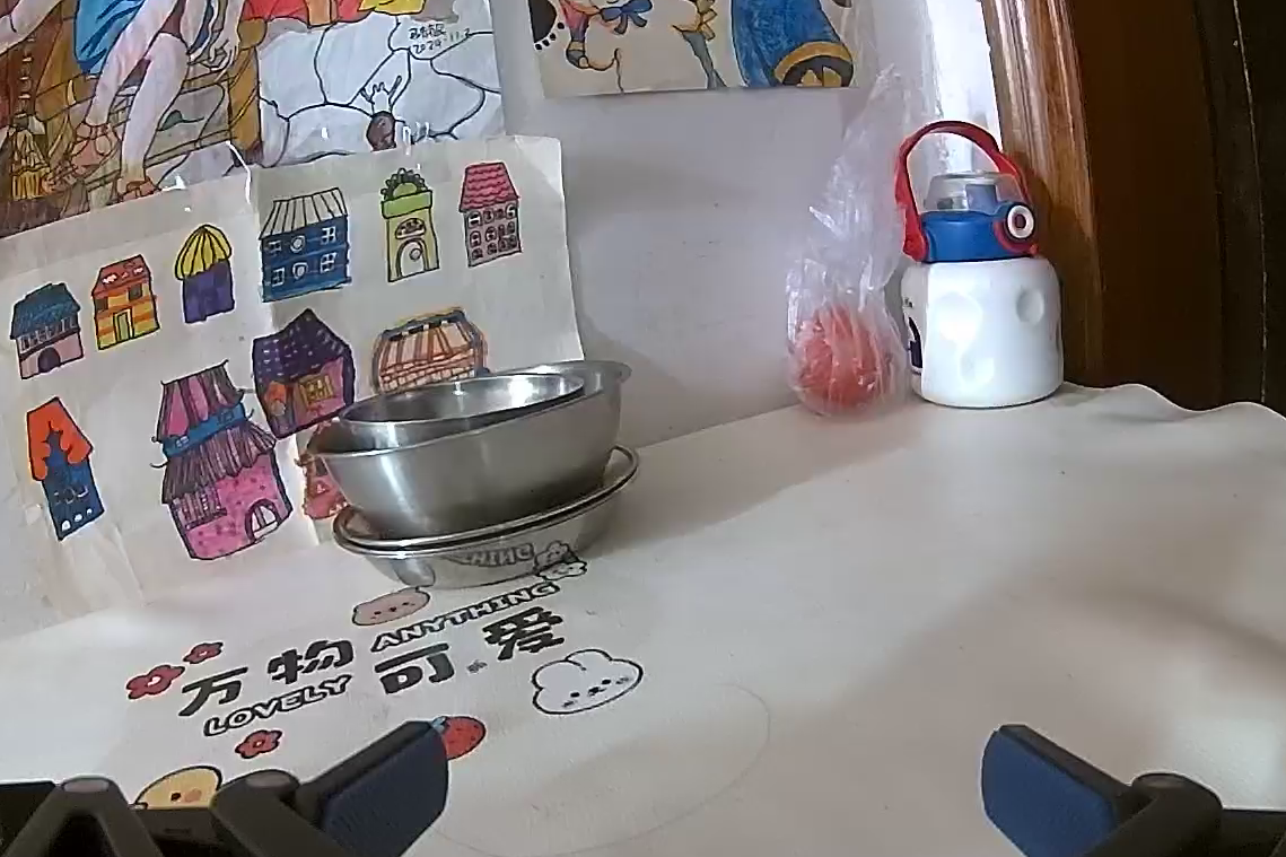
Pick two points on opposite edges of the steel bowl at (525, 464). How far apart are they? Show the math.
Physical span ≈ 13.8 cm
Opposite edges: (345, 497), (620, 416)
Span in the image = √((620 − 345)² + (497 − 416)²) = 287 px
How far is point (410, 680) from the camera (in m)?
0.315
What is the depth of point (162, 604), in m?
0.417
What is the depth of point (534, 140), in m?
0.473
